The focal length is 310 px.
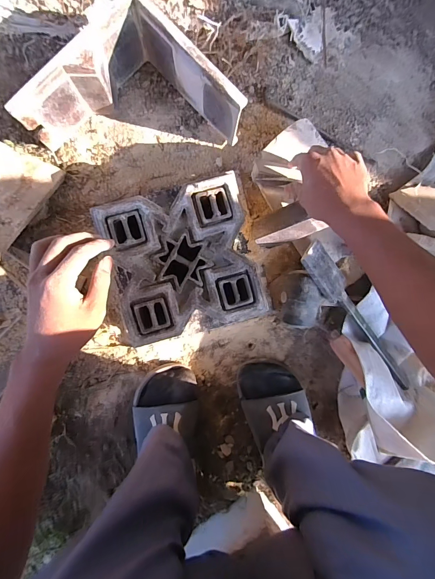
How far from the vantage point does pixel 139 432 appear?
0.54 m

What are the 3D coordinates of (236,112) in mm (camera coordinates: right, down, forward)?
(26, -246, 434)

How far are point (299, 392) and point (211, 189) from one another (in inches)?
14.74

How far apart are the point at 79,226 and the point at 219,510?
1.851ft

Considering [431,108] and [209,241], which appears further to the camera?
[431,108]

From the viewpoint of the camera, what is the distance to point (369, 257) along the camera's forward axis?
1.189ft

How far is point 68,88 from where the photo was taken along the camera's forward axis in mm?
433

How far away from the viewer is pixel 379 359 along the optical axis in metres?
0.54

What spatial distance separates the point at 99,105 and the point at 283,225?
13.54 inches

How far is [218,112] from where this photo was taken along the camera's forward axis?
471 millimetres

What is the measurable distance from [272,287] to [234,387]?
19.9 cm

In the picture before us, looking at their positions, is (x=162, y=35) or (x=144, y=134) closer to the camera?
(x=162, y=35)

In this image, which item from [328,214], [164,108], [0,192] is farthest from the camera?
[164,108]

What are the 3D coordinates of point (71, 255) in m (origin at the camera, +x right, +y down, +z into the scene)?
(-0.155, -0.036, 0.327)

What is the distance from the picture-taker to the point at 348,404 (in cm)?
59.0

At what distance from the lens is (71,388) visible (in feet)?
1.83

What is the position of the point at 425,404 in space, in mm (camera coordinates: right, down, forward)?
(366, 203, 561)

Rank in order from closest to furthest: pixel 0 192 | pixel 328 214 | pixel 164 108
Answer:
pixel 328 214 < pixel 0 192 < pixel 164 108

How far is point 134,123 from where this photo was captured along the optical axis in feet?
1.72

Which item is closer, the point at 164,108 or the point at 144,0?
the point at 144,0

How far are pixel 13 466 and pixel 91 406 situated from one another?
0.27 meters

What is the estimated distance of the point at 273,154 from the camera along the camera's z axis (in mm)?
501

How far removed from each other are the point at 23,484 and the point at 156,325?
0.712 feet
